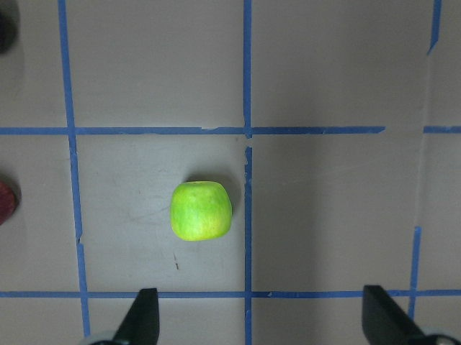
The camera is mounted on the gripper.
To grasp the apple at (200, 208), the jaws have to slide left.
